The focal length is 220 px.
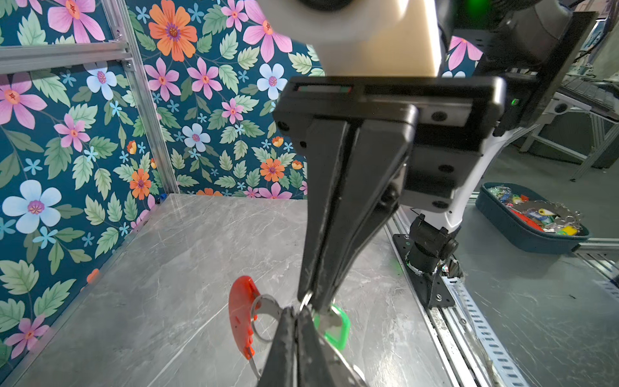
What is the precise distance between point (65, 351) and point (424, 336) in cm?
65.2

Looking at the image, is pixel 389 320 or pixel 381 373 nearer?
pixel 381 373

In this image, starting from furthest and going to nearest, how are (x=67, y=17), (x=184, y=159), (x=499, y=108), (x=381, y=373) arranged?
(x=184, y=159)
(x=67, y=17)
(x=381, y=373)
(x=499, y=108)

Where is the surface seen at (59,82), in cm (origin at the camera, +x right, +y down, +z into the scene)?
(-49.2, -20.5, 39.8)

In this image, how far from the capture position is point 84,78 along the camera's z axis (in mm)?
447

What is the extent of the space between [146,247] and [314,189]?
2.034 ft

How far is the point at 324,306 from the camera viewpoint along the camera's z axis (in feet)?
0.322

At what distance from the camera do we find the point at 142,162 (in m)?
0.634

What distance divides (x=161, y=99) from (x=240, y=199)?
1.196 ft

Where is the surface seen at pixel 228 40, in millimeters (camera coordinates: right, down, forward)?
(-215, -374, 560)

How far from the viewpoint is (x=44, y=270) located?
1.236 ft

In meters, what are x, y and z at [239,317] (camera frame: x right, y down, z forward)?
(-0.055, 0.091, 0.165)

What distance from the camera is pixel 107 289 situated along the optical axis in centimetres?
43.8

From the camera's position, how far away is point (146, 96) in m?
0.602

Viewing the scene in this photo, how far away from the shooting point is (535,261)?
61.8 cm

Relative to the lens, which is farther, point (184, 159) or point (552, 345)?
point (184, 159)

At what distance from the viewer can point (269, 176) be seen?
2.556 feet

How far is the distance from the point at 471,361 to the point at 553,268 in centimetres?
41.1

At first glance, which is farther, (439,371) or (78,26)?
(78,26)

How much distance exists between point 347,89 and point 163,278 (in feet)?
1.815

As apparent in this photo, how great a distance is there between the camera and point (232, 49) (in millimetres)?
570

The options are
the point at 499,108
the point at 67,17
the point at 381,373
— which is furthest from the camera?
the point at 67,17

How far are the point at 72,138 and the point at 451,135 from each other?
656 millimetres
